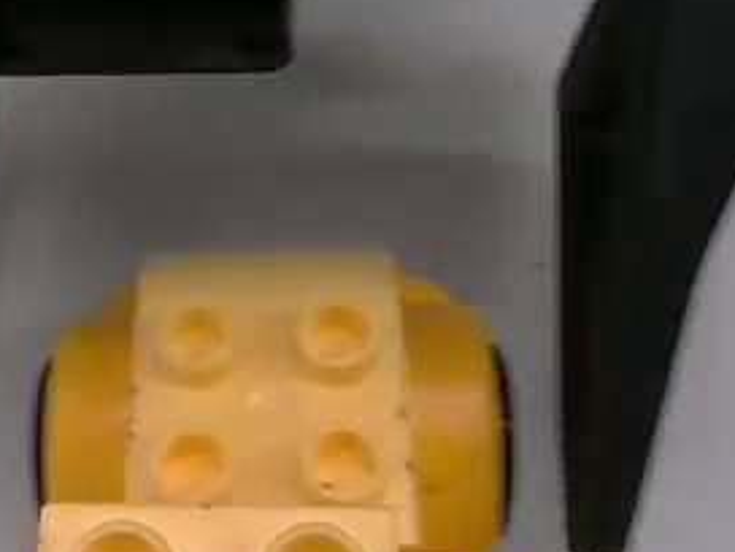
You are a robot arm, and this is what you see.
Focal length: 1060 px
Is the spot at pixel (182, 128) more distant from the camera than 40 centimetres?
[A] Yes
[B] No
B
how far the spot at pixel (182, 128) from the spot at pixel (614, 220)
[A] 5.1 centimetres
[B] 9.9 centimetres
B
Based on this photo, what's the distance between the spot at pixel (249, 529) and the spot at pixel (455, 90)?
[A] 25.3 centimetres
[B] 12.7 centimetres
B
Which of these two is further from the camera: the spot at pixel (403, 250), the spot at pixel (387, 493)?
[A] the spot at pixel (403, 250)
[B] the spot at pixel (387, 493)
A
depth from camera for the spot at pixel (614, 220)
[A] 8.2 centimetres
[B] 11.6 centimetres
B
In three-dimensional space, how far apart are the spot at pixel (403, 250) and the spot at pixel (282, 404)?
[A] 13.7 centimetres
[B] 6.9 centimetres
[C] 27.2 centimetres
B
